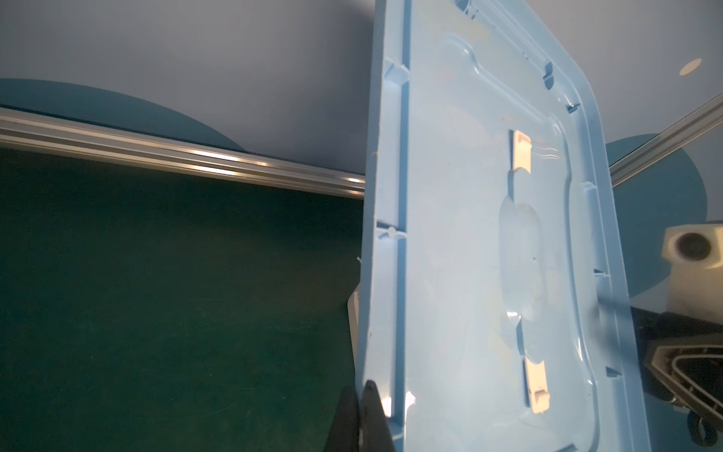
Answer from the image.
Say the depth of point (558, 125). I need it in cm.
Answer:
22.3 cm
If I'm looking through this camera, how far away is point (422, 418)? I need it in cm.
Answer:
11.6 cm
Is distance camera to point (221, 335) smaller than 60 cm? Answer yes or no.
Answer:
Yes
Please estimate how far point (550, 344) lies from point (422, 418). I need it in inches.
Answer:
4.6 in
